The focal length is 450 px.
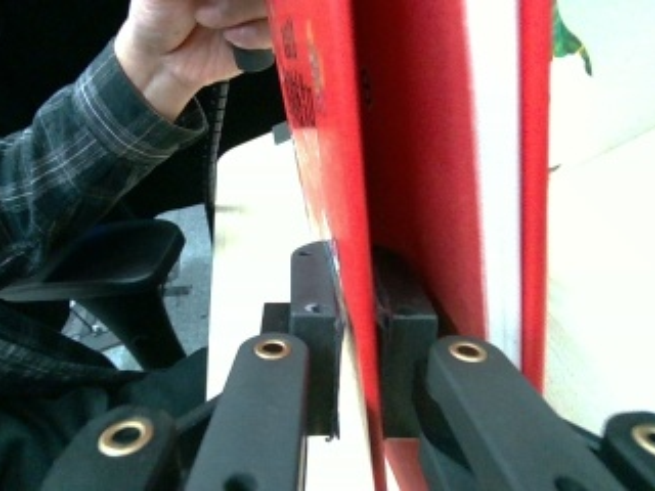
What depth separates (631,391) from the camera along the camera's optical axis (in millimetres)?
212

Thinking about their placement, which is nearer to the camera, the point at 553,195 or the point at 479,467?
the point at 479,467

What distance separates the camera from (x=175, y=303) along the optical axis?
1.35 meters

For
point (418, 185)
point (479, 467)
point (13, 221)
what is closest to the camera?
point (479, 467)

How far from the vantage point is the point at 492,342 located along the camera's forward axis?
78 mm

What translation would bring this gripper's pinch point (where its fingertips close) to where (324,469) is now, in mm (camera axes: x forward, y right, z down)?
(114, -3, 108)

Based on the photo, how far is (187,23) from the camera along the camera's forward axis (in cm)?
24.4

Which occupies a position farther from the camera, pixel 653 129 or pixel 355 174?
pixel 653 129

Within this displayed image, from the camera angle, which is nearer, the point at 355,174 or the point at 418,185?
the point at 355,174

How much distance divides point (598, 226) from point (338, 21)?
285 millimetres

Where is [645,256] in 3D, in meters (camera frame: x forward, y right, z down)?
(0.262, 0.179, 0.006)

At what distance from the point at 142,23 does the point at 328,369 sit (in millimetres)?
244

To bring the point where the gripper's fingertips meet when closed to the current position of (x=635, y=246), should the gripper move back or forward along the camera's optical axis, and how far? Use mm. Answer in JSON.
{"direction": "forward", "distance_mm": 156}

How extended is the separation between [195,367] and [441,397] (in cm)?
37.0

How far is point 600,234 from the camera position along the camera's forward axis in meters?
0.28

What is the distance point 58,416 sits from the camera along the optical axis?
13.70 inches

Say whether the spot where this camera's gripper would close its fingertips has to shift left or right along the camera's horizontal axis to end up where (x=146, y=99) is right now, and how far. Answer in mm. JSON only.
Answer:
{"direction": "left", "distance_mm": 125}

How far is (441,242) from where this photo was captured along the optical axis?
8.6 cm

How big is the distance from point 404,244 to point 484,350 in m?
0.04

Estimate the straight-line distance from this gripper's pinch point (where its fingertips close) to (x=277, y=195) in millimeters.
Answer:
328

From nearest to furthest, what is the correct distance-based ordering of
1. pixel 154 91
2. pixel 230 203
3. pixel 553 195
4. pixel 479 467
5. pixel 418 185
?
pixel 479 467 → pixel 418 185 → pixel 154 91 → pixel 553 195 → pixel 230 203

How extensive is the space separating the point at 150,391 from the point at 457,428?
39.6 cm

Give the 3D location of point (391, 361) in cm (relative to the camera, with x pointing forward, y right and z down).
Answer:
(8.0, 1.1, 2.1)

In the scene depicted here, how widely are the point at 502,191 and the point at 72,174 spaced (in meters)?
0.36

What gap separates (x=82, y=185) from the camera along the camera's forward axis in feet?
1.12

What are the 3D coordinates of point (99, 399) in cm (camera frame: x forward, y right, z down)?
(37.3, -19.8, 13.5)

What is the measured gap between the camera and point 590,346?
0.23 meters
